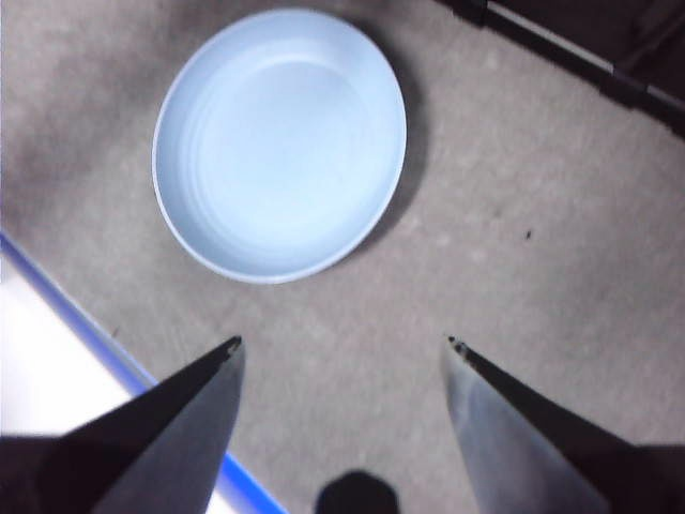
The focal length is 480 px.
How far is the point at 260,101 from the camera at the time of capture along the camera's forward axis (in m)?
0.386

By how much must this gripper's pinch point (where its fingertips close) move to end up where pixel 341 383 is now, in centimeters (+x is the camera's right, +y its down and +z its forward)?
(-0.6, 6.6, 21.1)

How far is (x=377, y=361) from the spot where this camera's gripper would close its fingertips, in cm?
21.3

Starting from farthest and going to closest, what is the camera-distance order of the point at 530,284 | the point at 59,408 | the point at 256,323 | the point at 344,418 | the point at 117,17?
1. the point at 117,17
2. the point at 59,408
3. the point at 256,323
4. the point at 344,418
5. the point at 530,284

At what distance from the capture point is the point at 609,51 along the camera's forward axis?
31.2 cm

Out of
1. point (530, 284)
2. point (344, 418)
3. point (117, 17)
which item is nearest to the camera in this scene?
point (530, 284)

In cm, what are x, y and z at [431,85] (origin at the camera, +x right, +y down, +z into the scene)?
(5.9, -12.4, 35.2)

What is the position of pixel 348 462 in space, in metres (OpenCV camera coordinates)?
(-0.002, 0.144, 0.338)

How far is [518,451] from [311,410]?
0.273 meters

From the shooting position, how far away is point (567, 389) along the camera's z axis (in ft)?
1.004

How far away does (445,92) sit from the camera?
34.8 centimetres

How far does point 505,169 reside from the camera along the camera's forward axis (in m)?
0.331

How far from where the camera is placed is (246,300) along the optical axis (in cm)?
37.2

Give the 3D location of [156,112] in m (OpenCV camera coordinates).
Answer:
(-0.165, -0.121, 0.412)

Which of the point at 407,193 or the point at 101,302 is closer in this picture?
the point at 407,193

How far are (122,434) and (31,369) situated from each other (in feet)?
1.375

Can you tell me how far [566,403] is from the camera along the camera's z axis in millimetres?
305

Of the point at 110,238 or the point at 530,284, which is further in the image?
the point at 110,238

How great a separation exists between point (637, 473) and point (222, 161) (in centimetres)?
37.2

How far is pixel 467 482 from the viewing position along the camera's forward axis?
316 millimetres

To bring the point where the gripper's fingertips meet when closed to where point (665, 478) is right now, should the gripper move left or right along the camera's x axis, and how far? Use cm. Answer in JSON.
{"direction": "right", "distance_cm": 3.8}

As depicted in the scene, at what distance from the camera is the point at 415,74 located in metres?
0.356

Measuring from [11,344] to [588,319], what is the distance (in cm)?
46.6

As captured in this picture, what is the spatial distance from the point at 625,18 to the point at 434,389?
0.274 metres

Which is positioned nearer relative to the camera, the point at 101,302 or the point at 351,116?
the point at 351,116

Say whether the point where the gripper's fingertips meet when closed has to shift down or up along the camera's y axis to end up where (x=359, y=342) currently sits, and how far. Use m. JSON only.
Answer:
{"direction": "down", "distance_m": 0.036}

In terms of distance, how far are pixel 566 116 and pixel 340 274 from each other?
7.41 inches
